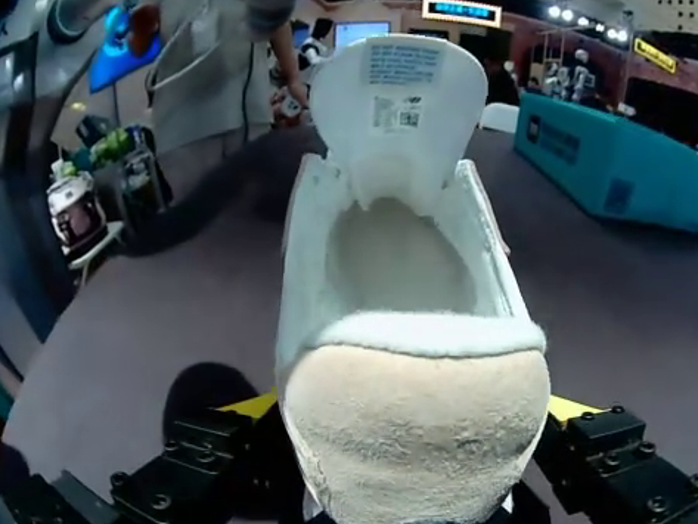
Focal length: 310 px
[INFO] the spot at (254, 284) distance from viewpoint: 25.4 centimetres
[INFO] the tongue near (397, 96) depth (from camera): 12.4 centimetres
[INFO] the tongue near (397, 96) → the spot at (219, 201) length: 36.5 centimetres
[INFO] camera range to the spot at (424, 104): 12.5 centimetres
[INFO] the spot at (219, 201) distance to camera: 42.2 centimetres
